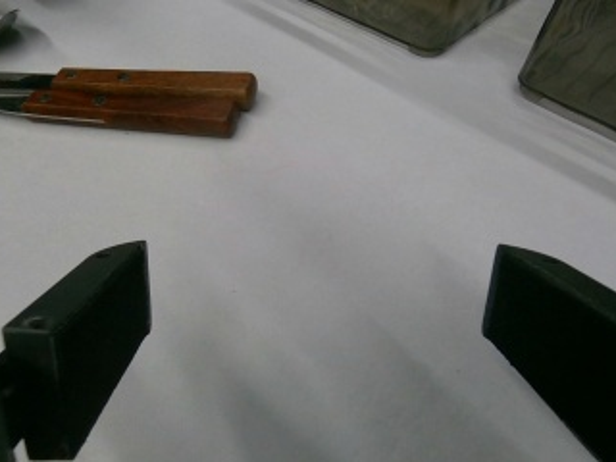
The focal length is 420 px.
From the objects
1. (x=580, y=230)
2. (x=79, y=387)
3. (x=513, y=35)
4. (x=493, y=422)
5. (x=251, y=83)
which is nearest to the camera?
(x=79, y=387)

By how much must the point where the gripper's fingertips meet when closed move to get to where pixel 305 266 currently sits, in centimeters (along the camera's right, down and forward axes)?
(-0.1, 0.5, 2.8)

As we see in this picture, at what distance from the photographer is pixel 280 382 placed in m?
0.119

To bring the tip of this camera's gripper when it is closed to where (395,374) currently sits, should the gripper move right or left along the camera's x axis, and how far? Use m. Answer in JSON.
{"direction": "right", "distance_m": 0.025}

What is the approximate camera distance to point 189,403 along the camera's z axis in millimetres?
115

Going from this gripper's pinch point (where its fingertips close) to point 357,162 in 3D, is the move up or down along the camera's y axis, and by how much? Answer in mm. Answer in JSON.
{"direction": "up", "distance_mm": 34}

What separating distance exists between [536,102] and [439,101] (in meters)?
0.040

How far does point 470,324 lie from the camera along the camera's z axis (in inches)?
5.09

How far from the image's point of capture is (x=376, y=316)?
131mm

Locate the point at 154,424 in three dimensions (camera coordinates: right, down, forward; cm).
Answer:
(-4.2, 5.3, 11.1)

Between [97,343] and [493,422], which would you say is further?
[493,422]

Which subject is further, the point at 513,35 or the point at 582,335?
the point at 513,35

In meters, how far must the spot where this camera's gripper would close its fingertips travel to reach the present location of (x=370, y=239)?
0.040

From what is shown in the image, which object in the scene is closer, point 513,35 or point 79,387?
point 79,387

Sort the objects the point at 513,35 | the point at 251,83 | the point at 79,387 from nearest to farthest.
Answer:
1. the point at 79,387
2. the point at 251,83
3. the point at 513,35

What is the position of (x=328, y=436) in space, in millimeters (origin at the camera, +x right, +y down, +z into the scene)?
(5, 54, 111)

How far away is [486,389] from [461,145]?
9.6 cm

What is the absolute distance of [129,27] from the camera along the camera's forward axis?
231mm

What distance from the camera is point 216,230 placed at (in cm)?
14.9

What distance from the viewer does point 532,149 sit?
0.172 metres

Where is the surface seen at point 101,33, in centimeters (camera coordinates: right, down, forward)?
(-11.8, -11.3, 22.8)

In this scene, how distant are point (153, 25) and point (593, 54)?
0.696 ft

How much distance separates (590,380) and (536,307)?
15 millimetres

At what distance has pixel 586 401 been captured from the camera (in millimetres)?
71

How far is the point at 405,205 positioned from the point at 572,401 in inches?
3.58

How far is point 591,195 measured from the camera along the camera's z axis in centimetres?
15.9
